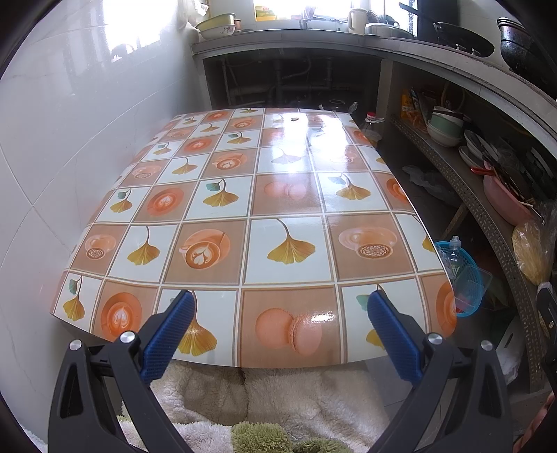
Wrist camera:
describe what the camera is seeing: Two dark gripper fingers with blue inner pads point at a tile-patterned tabletop next to a white tiled wall, with a cluttered counter and shelf of kitchenware behind and to the right.
what is distance of the spot at (295, 119) to the camera It's roughly 47.7 cm from the lens.
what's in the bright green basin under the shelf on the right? The basin is blue, with a clear bottle in it
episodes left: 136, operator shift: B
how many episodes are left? 136 episodes
For this image, determine the depth of the spot at (461, 221). Close to 55.6 cm.
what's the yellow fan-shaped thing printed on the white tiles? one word leaf
If I'm looking through this camera, how far away is the spot at (196, 83)? Close to 87.2 cm.
